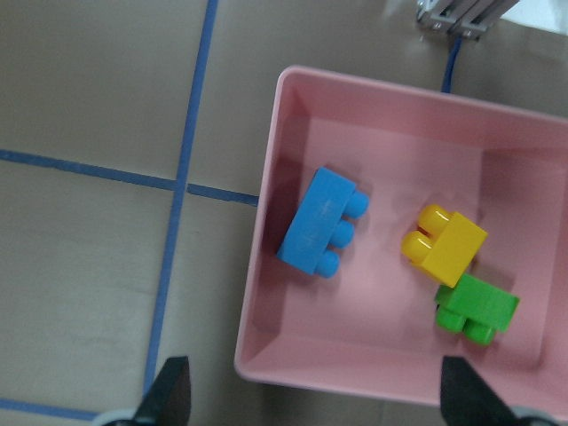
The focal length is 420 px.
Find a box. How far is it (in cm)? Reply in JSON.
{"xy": [266, 256], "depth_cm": 41.7}
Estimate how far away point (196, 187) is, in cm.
41.2
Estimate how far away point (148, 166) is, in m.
0.407
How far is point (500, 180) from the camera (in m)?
0.429
